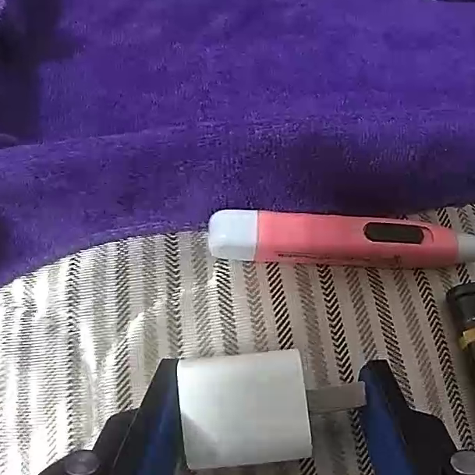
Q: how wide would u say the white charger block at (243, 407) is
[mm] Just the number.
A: 27
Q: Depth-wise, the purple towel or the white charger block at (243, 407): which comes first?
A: white charger block
